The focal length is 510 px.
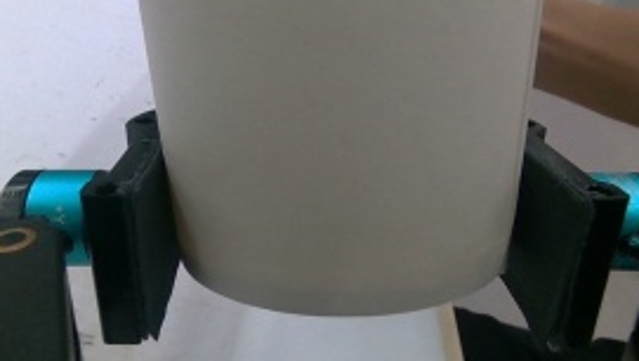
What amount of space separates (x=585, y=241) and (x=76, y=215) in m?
0.072

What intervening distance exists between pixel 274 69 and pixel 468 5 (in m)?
0.025

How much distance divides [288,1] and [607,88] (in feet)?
1.035

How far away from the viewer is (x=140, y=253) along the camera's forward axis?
0.243ft

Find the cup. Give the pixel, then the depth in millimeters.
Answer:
[338,81], 64 millimeters

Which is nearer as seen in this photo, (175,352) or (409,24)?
(409,24)

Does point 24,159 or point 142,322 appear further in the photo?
point 24,159

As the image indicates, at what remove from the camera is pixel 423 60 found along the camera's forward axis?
0.210 feet

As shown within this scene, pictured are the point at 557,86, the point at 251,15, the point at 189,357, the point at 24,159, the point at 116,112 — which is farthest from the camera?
the point at 116,112

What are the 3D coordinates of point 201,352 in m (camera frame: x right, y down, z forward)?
(-0.052, 0.074, 0.225)

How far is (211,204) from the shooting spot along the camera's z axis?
7.6cm

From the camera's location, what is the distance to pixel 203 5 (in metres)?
0.063

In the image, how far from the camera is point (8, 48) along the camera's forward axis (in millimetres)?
379

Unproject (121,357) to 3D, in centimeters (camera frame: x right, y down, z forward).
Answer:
(-8.3, 7.4, 21.3)

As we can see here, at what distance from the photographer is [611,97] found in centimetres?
32.2

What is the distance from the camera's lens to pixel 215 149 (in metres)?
0.071

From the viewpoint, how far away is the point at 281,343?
0.238m

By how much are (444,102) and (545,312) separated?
0.037 m
